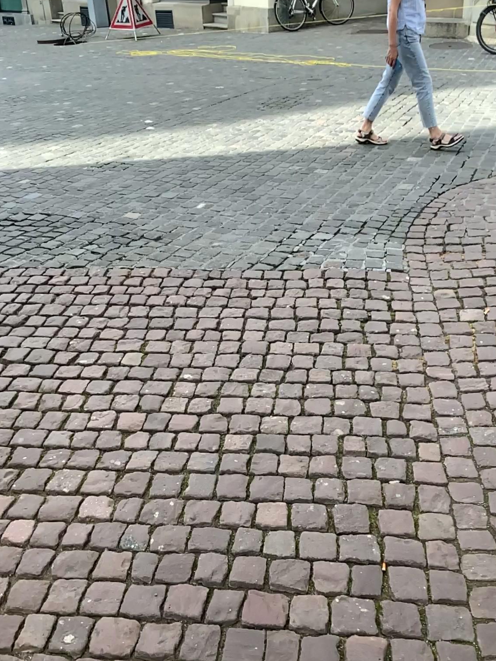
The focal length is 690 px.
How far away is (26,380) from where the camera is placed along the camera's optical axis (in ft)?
9.27

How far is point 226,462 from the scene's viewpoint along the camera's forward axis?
2294 millimetres

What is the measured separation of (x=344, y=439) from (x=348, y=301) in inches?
44.5

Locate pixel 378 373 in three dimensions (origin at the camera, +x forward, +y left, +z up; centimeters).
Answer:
(274, -52, -17)

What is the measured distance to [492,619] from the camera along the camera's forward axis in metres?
1.67

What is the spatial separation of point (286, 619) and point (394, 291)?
6.75 feet

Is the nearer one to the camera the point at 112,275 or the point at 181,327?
the point at 181,327

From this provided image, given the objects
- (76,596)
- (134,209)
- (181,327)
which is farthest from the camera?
(134,209)

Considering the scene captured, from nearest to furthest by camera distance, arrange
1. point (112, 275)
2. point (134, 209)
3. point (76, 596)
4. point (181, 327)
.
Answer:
point (76, 596) < point (181, 327) < point (112, 275) < point (134, 209)

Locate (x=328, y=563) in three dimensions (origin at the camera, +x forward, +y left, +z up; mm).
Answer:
(1871, -220, -636)

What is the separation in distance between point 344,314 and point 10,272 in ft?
6.21

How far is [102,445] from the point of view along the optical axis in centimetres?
241

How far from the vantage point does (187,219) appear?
448 cm

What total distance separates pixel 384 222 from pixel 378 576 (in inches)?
113

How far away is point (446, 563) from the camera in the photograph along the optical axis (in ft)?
6.06

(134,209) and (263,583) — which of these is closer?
(263,583)

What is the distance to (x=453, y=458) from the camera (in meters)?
2.24

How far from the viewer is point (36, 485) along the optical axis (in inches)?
88.0

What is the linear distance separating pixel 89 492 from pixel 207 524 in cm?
41

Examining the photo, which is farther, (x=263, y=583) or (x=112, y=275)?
(x=112, y=275)

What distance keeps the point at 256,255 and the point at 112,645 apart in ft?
8.47

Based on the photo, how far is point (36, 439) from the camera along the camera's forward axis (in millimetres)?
2457

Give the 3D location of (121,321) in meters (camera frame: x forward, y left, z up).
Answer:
(3.27, 0.59, 0.04)
